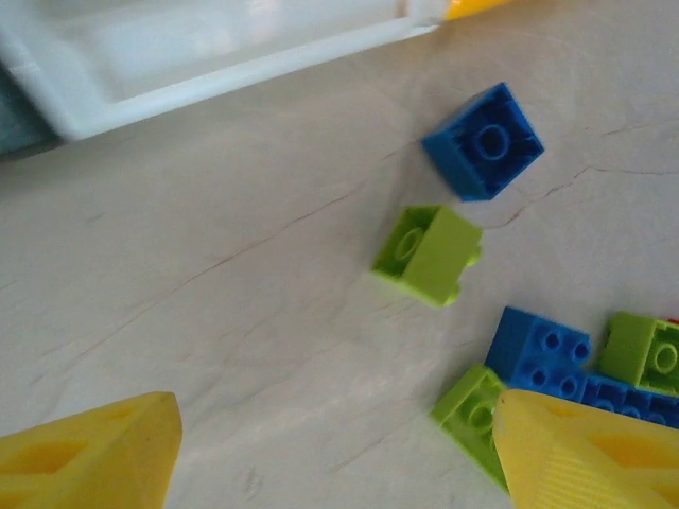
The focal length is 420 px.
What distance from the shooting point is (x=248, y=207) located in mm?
155

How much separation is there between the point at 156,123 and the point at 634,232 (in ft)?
0.725

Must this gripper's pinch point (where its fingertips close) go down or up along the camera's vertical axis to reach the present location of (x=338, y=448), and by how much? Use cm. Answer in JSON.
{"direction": "down", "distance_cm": 4.5}

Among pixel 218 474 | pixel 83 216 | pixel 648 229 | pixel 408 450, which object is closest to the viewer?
pixel 83 216

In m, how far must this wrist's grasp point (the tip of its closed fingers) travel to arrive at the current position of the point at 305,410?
0.081

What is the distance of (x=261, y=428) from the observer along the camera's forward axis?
16.4cm

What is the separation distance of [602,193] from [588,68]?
58mm

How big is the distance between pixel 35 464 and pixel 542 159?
0.201 meters

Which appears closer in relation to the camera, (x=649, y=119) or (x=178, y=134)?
(x=178, y=134)

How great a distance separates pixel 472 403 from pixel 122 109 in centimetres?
16.6

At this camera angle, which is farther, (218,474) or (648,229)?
(648,229)

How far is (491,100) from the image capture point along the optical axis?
0.499 ft

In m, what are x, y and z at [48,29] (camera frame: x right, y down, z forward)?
(-0.065, -0.051, 0.093)

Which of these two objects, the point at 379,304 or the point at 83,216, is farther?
the point at 379,304

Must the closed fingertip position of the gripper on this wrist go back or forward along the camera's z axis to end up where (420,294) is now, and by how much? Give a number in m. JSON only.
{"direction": "forward", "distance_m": 0.050}

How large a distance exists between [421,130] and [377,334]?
0.086m

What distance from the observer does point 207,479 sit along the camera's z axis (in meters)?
0.161

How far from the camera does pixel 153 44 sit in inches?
4.13

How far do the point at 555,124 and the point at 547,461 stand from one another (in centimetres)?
16.1

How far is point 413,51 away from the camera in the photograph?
0.166 metres

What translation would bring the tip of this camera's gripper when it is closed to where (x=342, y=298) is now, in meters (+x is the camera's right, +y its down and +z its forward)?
(0.003, -0.018, 0.075)

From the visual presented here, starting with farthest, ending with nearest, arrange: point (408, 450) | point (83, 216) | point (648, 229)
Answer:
point (648, 229), point (408, 450), point (83, 216)

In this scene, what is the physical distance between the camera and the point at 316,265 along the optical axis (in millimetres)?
164

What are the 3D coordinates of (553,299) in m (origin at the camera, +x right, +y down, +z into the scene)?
(0.103, 0.020, 0.194)

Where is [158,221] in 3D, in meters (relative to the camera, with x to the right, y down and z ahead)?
(-0.062, -0.012, 0.148)

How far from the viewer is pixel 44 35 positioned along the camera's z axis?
0.307 ft

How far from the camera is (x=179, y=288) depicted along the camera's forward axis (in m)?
0.152
